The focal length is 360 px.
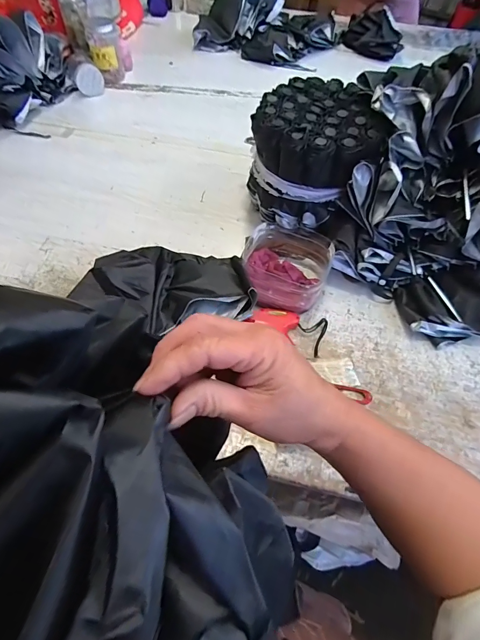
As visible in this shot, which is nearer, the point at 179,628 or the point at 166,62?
the point at 179,628

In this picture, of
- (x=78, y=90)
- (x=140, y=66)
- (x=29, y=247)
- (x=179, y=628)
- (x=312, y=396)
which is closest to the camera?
(x=179, y=628)

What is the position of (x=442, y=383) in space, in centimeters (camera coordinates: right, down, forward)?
(35.1, 11.1, 61.8)

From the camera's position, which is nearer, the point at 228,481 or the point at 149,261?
the point at 228,481

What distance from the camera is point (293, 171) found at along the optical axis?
25.75 inches

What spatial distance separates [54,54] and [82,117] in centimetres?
22.0

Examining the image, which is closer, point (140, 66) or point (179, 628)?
point (179, 628)

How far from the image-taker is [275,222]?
29.61 inches

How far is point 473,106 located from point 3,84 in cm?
118.3

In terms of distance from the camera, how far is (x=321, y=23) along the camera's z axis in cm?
138.7

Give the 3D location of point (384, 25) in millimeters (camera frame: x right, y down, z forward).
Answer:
(554, -1129, 1365)

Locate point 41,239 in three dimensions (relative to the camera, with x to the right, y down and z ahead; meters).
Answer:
(-0.432, -0.175, 0.773)

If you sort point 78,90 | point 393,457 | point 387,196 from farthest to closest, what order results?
1. point 78,90
2. point 387,196
3. point 393,457

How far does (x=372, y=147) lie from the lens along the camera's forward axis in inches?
24.52

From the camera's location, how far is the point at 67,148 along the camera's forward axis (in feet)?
3.221

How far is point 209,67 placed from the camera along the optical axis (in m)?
1.452

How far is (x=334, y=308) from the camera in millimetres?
698

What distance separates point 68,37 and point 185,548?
154.3 cm

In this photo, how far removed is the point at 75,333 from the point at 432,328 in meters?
0.623

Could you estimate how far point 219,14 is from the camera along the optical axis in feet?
4.541

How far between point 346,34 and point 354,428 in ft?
5.775

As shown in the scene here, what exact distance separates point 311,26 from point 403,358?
1411mm

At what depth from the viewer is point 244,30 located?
138.2cm
